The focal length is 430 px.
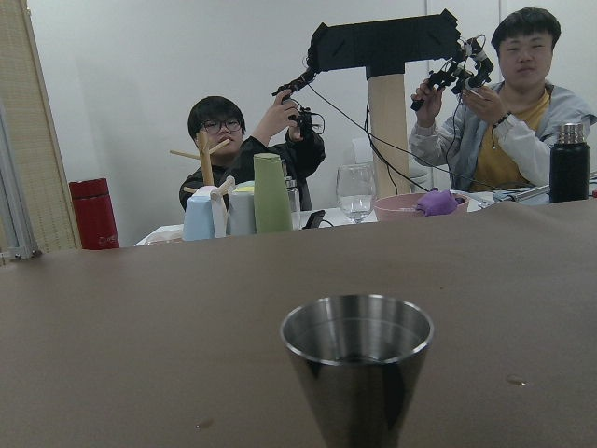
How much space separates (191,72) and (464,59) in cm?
167.1

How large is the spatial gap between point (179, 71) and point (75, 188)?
192.8 centimetres

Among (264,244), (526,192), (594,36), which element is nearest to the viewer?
(264,244)

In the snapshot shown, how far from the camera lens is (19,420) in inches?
11.93

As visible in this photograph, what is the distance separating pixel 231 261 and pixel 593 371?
1.456ft

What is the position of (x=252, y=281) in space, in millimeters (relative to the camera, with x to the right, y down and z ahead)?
(-57, 67, 528)

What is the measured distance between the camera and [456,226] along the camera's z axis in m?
0.672

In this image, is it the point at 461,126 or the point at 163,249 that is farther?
the point at 461,126

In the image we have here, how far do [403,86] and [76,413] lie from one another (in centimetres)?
121.7

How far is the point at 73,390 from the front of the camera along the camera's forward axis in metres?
0.334

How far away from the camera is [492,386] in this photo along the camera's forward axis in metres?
0.284

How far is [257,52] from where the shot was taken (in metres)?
2.482

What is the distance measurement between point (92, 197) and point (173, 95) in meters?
1.913

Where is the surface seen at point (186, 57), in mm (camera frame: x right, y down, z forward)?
(-642, -962, 2468)

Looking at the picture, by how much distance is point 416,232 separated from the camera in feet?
2.172

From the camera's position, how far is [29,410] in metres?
0.314

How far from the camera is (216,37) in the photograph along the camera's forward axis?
2452 mm

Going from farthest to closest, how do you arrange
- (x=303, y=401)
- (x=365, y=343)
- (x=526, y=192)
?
(x=526, y=192) > (x=303, y=401) > (x=365, y=343)

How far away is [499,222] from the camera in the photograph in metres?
0.664

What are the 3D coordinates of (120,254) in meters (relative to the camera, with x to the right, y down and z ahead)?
(-0.297, 0.046, 0.723)

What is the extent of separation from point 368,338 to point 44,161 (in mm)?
1872

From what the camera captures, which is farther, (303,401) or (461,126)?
(461,126)

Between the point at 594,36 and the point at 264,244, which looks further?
the point at 594,36
